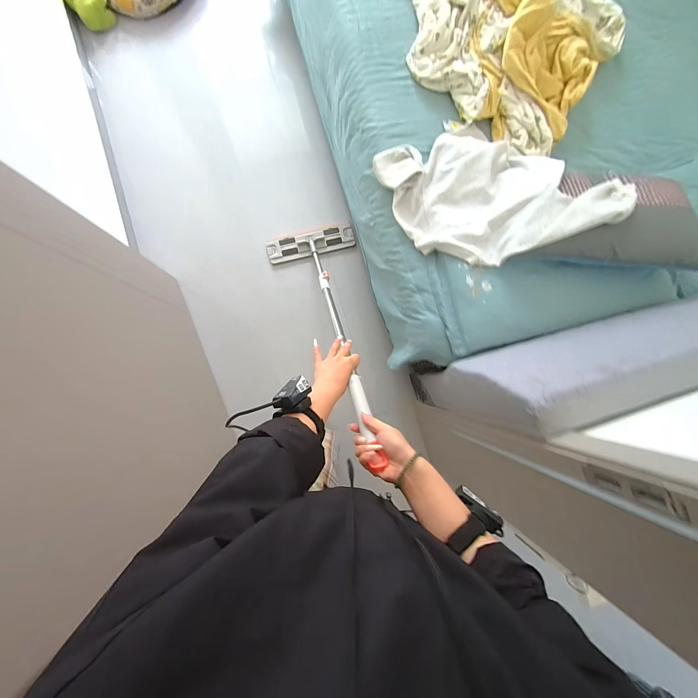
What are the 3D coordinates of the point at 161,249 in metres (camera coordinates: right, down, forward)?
(-0.835, -0.444, 1.348)

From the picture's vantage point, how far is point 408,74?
39.38 inches

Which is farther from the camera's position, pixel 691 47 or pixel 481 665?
pixel 691 47

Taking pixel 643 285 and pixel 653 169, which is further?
pixel 653 169

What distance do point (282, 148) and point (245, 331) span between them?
99.0cm

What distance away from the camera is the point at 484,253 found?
0.881 metres

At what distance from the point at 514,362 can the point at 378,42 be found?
1113 mm

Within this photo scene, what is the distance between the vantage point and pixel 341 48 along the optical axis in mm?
1029

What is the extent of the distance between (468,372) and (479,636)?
2.127 ft

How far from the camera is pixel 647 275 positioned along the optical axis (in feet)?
2.985

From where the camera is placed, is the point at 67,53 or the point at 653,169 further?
the point at 67,53

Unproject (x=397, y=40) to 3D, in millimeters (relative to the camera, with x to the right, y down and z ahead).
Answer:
(159, -1018, 1003)

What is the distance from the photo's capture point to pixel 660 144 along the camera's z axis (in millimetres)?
1045

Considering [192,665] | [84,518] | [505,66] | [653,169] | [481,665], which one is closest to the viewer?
[192,665]

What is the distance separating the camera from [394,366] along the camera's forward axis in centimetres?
111.9

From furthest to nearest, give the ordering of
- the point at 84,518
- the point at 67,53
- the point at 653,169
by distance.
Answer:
the point at 67,53
the point at 653,169
the point at 84,518

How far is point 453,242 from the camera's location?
2.786 feet

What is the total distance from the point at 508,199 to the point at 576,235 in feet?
0.682

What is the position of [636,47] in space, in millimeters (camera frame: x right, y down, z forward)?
(992, -1040, 1048)

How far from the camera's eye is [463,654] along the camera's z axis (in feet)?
0.641

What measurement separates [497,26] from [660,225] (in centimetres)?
79.1

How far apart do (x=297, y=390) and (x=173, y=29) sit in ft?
7.111

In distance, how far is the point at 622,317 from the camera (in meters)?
0.873
